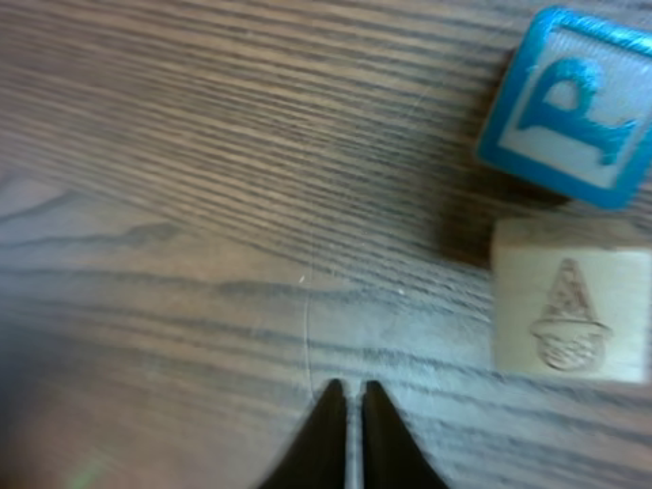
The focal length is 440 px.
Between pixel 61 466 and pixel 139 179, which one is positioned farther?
pixel 61 466

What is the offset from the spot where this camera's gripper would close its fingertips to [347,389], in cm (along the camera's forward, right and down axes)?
(5.3, 0.2, 1.4)

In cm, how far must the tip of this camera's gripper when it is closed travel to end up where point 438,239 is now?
5.3

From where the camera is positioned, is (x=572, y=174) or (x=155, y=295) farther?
(x=155, y=295)

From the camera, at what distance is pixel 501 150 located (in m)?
0.084

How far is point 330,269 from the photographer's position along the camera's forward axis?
0.455 ft

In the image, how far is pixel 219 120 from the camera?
14.0 cm

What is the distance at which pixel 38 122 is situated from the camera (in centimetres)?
17.0

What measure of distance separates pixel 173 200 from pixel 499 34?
4.47 inches

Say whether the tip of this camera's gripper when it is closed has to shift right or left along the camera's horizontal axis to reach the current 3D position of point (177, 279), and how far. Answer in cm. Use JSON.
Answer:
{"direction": "left", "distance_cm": 5.9}

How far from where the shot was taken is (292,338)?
0.495ft

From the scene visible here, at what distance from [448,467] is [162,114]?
0.149m

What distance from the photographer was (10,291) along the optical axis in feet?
0.664

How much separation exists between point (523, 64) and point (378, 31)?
4.9 centimetres

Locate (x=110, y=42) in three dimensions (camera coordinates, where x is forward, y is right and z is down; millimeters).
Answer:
(148, -71, -67)

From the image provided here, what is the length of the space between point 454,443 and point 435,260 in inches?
2.39

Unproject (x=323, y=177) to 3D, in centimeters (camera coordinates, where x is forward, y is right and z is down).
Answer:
(13.2, 0.0, -2.0)

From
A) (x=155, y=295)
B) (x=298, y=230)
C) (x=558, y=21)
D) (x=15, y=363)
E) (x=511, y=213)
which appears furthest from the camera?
(x=15, y=363)

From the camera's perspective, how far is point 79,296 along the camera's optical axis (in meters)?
0.186

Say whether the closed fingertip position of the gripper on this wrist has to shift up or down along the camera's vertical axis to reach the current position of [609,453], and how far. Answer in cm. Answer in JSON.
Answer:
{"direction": "down", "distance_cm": 2.5}

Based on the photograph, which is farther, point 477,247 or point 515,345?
point 477,247

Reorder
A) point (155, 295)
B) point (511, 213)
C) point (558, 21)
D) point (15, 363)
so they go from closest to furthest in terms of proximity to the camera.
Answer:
point (558, 21)
point (511, 213)
point (155, 295)
point (15, 363)

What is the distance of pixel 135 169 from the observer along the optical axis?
158 mm

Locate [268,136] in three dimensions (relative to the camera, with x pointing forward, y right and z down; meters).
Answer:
(0.135, -0.017, -0.033)

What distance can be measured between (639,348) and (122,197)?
162 mm

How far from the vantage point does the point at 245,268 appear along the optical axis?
151mm
